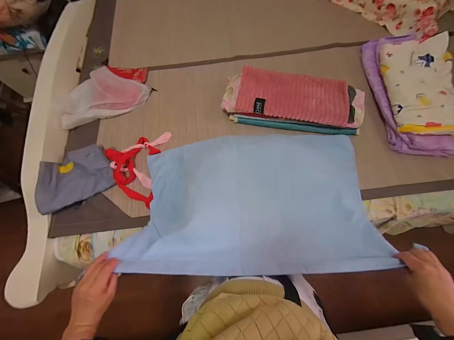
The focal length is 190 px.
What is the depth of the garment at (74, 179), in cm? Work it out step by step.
Endpoints: (34, 197), (112, 169)
True size ≈ 29.8 cm
Size in the image = √((112 − 34)² + (197 − 169)²) = 83 px
Distance from the camera = focal length × true size / size in the image = 190 × 29.8 / 83 = 68.2 cm
